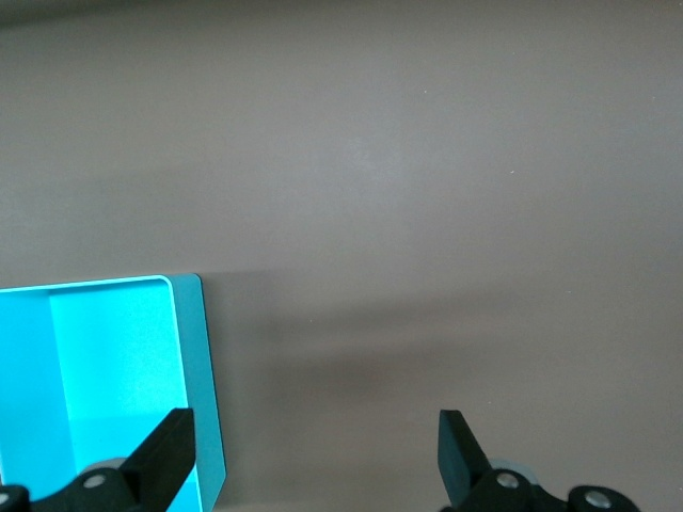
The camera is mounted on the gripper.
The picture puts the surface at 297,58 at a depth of 52.9 cm.
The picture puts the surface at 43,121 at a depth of 55.5 cm.
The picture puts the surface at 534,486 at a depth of 10.2 cm.
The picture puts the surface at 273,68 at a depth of 53.2 cm.
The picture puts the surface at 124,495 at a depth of 9.8 cm.
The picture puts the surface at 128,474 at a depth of 11.3 cm.
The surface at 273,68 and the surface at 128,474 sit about 52.1 cm from each other.
